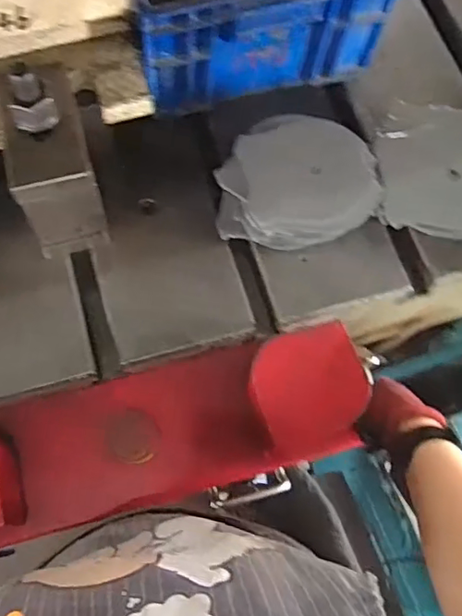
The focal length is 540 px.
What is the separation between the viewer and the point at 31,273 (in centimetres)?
65.7

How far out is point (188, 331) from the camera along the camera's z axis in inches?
26.15

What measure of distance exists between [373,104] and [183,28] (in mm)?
318

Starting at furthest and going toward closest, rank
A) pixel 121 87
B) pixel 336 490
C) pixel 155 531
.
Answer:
pixel 336 490 > pixel 121 87 > pixel 155 531

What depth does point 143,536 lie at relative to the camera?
0.399 m

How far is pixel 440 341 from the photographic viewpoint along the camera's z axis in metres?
1.653

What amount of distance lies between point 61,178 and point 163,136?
0.758 ft

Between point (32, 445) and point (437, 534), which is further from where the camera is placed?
point (32, 445)

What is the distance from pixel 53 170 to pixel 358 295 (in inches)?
15.63

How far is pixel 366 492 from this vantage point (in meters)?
1.165

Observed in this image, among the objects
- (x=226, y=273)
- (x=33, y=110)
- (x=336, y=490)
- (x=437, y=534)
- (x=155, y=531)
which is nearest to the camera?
(x=155, y=531)

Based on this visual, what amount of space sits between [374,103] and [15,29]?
49.9 centimetres

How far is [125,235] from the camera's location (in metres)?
0.687

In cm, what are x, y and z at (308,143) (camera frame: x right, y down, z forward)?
(8.6, -19.4, 65.4)

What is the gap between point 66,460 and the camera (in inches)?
24.54

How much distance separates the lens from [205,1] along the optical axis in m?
0.598

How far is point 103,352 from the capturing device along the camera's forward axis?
25.44 inches

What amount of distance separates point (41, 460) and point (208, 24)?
539mm

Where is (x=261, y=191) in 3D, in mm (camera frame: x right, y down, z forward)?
(31, -139, 657)

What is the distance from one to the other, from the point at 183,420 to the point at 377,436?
0.217 metres

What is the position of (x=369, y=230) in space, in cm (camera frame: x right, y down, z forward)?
(16.7, -9.7, 70.3)

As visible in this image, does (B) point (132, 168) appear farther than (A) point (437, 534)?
Yes

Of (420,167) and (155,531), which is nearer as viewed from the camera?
(155,531)
